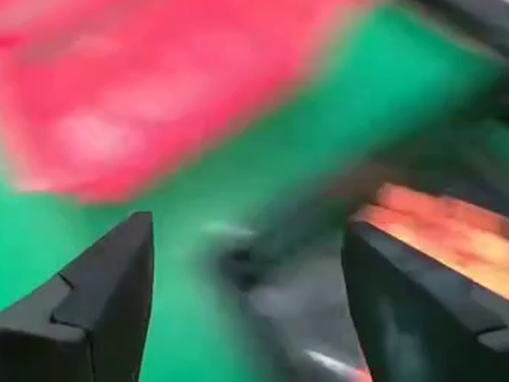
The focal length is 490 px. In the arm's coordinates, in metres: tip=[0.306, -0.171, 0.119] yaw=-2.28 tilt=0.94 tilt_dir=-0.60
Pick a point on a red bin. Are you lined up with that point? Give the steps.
Red bin: pixel (156, 50)
Spot straight below the gripper: (265, 322)
Gap right in the image ≈ -0.049 m
Gap up in the image ≈ 0.144 m
Image right, in the arm's axes = (cos(yaw), sin(yaw)) = (cos(-2.28), sin(-2.28)) = (-0.651, -0.759)
Image up, in the arm's axes = (-sin(yaw), cos(yaw)) = (0.759, -0.651)
Move = gap right · image right + gap up · image up = -0.049 · (-0.651, -0.759) + 0.144 · (0.759, -0.651) = (0.141, -0.057) m
Target = tip + move = (0.306, -0.171) + (0.141, -0.057) = (0.447, -0.228) m
Distance to move = √(0.141² + (-0.057)²) = 0.152 m
Lined up (within 0.02 m)? 0.152 ≥ 0.02, so no
